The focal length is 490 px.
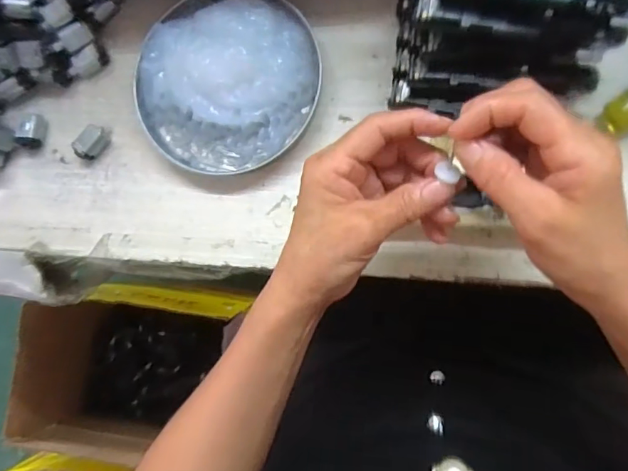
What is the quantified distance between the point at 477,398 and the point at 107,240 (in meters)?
0.341

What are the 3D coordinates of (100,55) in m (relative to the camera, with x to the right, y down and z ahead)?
(-0.176, -0.150, 0.409)

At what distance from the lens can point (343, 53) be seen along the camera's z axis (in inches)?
14.89

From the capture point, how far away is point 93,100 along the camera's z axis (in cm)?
41.1

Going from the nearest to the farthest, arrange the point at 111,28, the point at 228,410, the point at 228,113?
the point at 228,410 → the point at 228,113 → the point at 111,28

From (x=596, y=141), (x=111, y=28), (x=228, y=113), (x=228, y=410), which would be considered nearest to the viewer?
(x=596, y=141)

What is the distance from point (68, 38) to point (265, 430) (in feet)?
1.100

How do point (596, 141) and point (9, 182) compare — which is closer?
point (596, 141)

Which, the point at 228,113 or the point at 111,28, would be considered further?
the point at 111,28

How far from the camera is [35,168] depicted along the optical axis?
41.4 cm

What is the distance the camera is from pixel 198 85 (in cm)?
37.0

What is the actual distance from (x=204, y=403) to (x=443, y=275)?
18.5 cm

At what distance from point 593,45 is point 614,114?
0.232ft

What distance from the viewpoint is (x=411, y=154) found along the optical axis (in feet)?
0.887

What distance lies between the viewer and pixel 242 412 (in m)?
0.297

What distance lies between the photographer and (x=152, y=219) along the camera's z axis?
0.398m

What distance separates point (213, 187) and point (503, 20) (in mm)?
234

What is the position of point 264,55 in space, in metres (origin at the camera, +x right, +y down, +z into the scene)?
(-0.036, -0.134, 0.365)

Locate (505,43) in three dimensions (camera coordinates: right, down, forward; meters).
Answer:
(0.116, -0.117, 0.295)

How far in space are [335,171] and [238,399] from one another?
14.7 cm

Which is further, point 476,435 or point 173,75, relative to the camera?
point 476,435

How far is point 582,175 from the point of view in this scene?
21.3cm

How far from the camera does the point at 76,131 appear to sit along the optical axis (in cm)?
40.6
